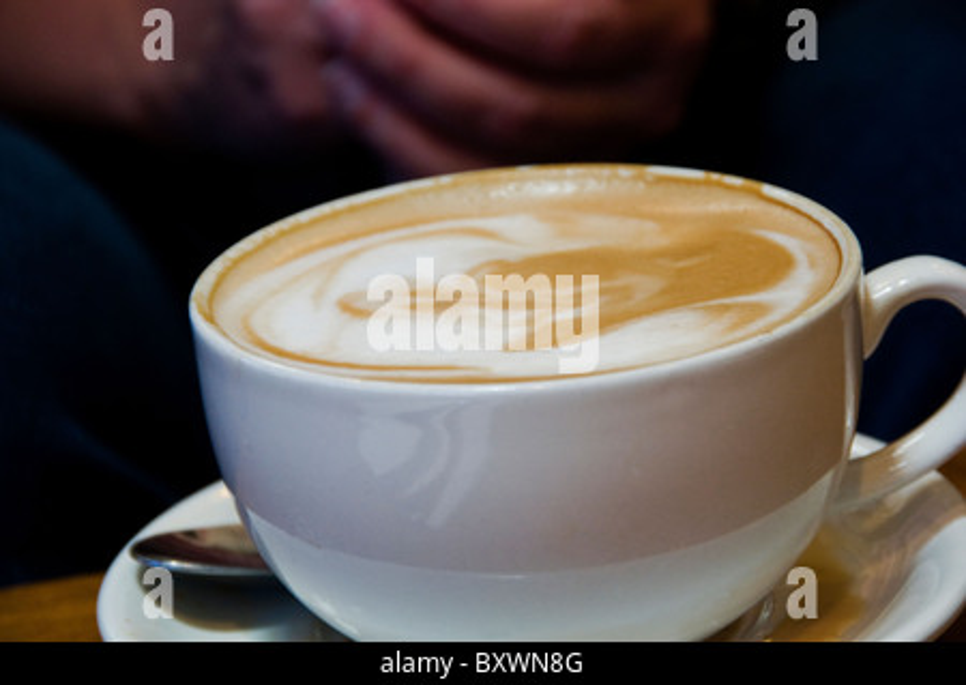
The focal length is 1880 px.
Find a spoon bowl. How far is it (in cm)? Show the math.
Pixel: (205, 552)
Opposite edges: (132, 546), (262, 559)
Size in pixels = sqrt((262 - 132)^2 + (559 - 546)^2) = 131 px
Physical size: about 2.2 cm
Depth = focal length * physical size / size in pixels = 1880 * 2.2 / 131 = 31.6 cm
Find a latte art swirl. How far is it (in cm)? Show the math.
Pixel: (552, 271)
Opposite edges: (213, 301), (836, 258)
Size in pixels = sqrt((836 - 213)^2 + (301 - 258)^2) = 624 px
Physical size: about 10.0 cm
Depth = focal length * physical size / size in pixels = 1880 * 10.0 / 624 = 30.1 cm
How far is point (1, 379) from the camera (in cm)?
39.5
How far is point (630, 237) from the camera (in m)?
0.317
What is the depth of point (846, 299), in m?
0.272
